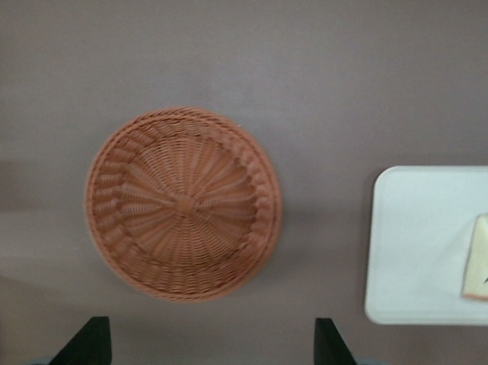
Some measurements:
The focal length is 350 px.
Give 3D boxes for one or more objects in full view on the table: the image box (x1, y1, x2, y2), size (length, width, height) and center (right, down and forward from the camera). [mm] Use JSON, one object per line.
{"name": "round wicker basket", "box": [85, 108, 282, 302], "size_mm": [281, 281, 58], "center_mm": [-91, 37, 535]}

